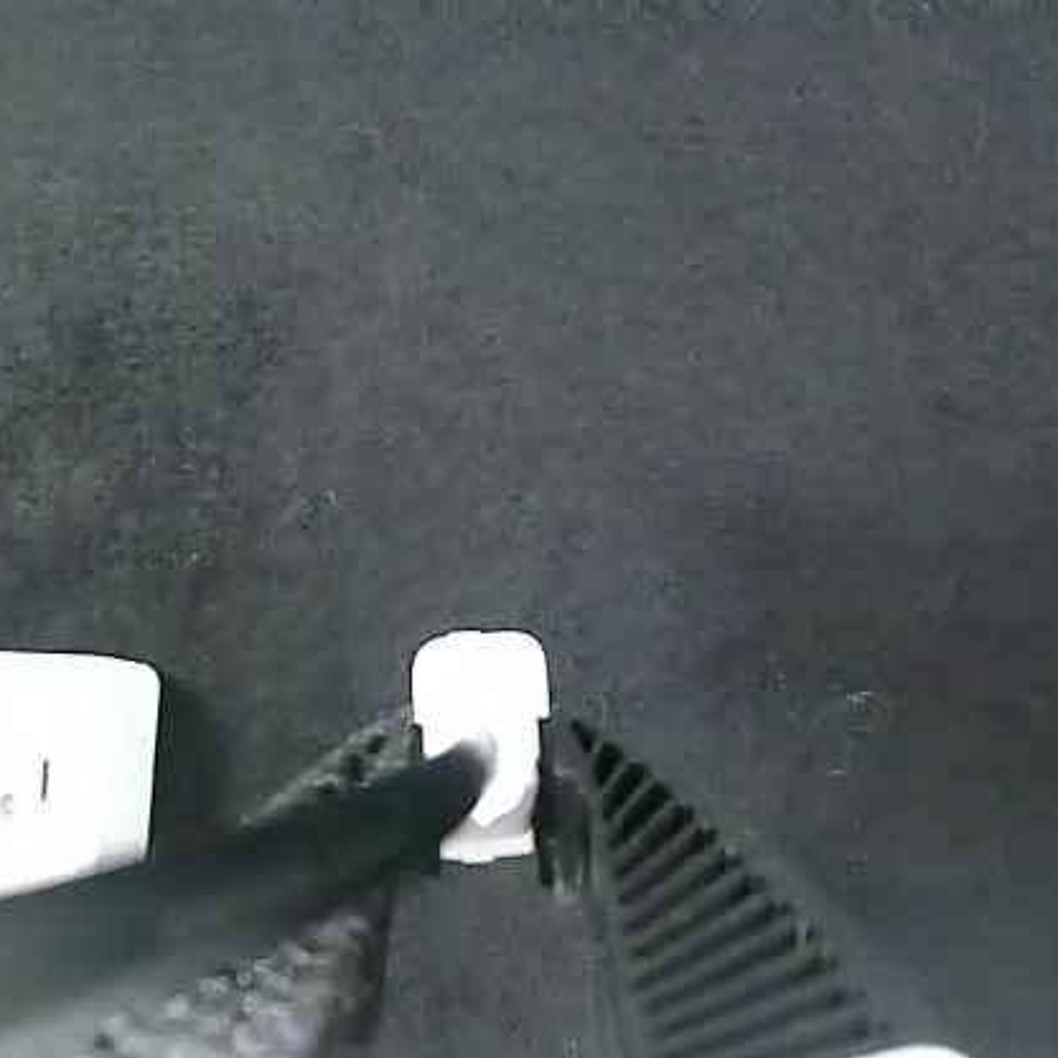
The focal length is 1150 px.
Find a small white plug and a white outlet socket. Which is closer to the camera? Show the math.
Small white plug: at (476, 723), depth ≈ 12.5 cm
White outlet socket: at (36, 776), depth ≈ 17.7 cm
Compare the depths: 12.5 < 17.7
Answer: small white plug
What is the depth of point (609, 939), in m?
0.097
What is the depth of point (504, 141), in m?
0.205
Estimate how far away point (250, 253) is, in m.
0.208
